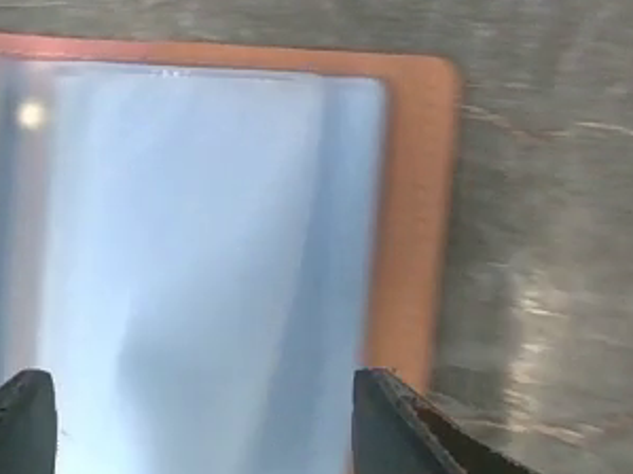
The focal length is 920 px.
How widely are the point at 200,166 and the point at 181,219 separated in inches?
0.42

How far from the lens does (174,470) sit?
176 mm

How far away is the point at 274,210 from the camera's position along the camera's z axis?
0.169 metres

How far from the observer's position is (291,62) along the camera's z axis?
17.6 cm

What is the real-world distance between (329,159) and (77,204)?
49mm

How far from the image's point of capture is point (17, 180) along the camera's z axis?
17.4cm

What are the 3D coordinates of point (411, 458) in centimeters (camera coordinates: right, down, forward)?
(1.1, 2.6, 10.9)

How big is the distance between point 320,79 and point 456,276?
45 mm

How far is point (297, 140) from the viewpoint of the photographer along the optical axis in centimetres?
16.8

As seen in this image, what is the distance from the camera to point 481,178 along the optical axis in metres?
0.175

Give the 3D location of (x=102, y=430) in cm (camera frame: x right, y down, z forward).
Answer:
(-4.3, 3.8, 17.6)

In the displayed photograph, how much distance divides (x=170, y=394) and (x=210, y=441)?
0.47 inches

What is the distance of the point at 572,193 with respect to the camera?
0.174m

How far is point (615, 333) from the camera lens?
17.4 centimetres

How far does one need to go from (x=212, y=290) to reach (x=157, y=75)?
4.2cm

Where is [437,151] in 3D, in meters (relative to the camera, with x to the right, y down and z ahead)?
(0.022, -0.016, 0.175)

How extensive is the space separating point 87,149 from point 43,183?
11mm

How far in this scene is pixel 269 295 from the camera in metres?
0.171
